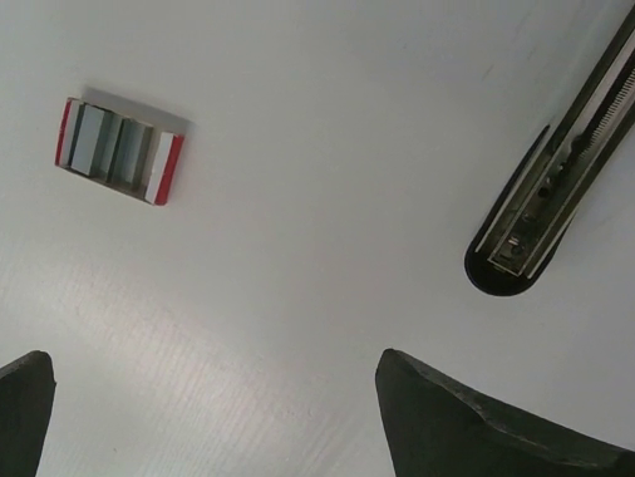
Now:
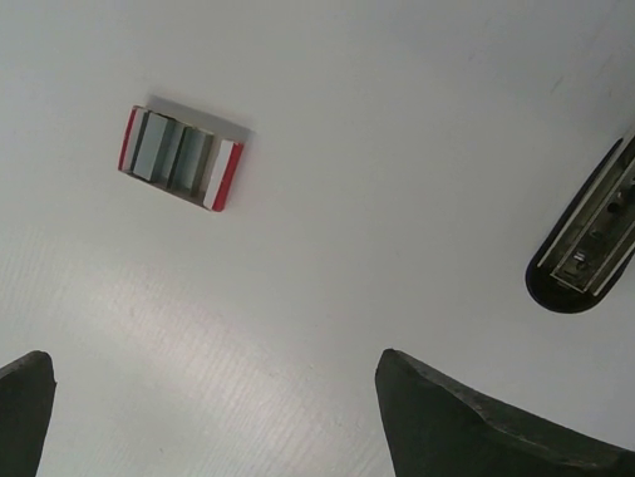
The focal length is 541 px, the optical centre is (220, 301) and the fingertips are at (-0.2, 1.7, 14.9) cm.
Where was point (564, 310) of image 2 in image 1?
[500, 293]
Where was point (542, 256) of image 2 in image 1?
[480, 241]
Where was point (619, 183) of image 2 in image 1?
[548, 169]
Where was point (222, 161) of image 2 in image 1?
[162, 153]
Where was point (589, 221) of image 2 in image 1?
[521, 206]
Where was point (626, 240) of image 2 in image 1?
[556, 223]
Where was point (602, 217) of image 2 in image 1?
[534, 202]
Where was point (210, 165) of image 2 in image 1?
[150, 158]
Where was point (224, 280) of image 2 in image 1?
[170, 275]
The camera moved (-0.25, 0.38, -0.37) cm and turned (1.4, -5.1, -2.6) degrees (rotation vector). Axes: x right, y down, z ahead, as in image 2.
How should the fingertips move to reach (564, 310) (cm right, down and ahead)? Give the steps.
Match in image 1: (500, 293)
Lens distortion: small
Without the rotation = (500, 293) rotated by (-1.4, 5.1, 2.6) degrees = (564, 321)
Disparity in y = 321 - 310 = 11 px
Pixels from centre = 321 - 301 = 20 px
Depth = (focal length * move down - pixels from centre * move ahead) / disparity = (541 * 0.38 - 20 * (-0.37)) / 11 = (205.58 - (-7.4)) / 11 = 212.98 / 11 = 19.4 cm
Right of the camera = (x - centre x) * depth / focal length = (564 - 220) * 19.4 / 541 = 12.3 cm
Down from the camera = (y - centre y) * depth / focal length = (310 - 301) * 19.4 / 541 = 0.3 cm
From the fingertips = (right, down, depth) - fingertips = (12.3, 0.3, 19.4) - (-0.2, 1.7, 14.9) = (12.5, -1.4, 4.5) cm
Between the fingers? no
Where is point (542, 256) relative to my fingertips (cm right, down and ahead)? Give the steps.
Match in image 1: (480, 241)
Lens distortion: small
Without the rotation = (480, 241) rotated by (-1.4, 5.1, 2.6) degrees = (544, 265)
Disparity in y = 265 - 256 = 9 px, too small to triangulate
Depth by eye ≈ 20.6 cm
Right of the camera = (x - centre x) * depth / focal length = (542 - 220) * 20.6 / 541 = 12.3 cm
Down from the camera = (y - centre y) * depth / focal length = (256 - 301) * 20.6 / 541 = -1.7 cm
From the fingertips = (right, down, depth) - fingertips = (12.3, -1.7, 20.6) - (-0.2, 1.7, 14.9) = (12.5, -3.4, 5.7) cm
Between the fingers? no
